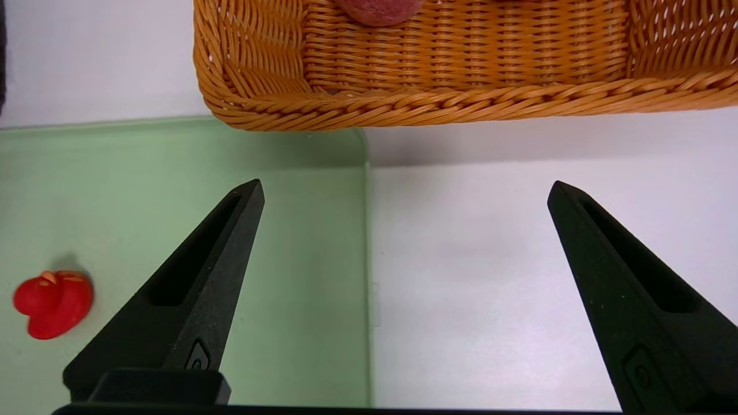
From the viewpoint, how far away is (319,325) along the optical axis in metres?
0.275

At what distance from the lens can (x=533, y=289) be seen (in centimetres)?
26.2

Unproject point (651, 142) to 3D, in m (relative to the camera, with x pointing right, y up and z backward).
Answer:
(0.198, 0.050, -0.264)

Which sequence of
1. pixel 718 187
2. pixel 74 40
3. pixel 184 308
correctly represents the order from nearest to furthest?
pixel 184 308, pixel 718 187, pixel 74 40

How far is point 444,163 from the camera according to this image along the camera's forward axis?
0.280m

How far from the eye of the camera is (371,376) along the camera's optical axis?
0.870ft

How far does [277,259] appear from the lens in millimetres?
284

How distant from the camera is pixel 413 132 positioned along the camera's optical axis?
0.936 feet

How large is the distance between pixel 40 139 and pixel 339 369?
319mm

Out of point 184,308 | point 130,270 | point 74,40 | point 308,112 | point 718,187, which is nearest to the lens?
point 184,308

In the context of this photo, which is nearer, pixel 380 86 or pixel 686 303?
pixel 686 303

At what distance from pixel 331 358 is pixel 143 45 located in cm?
30.5

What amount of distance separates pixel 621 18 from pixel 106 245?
1.369 feet

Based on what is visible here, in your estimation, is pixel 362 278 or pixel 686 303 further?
pixel 362 278

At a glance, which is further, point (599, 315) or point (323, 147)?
point (323, 147)

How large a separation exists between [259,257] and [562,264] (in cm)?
22.0

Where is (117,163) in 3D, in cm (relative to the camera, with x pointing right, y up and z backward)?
(-21.1, 4.0, -30.9)

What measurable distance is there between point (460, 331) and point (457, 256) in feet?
0.173

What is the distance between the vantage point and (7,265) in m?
0.310

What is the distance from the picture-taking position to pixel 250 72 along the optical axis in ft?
0.741

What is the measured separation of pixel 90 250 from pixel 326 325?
0.669ft

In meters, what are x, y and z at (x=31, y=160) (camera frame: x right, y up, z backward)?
(-0.291, 0.044, -0.318)

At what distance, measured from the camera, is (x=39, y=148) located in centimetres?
31.9
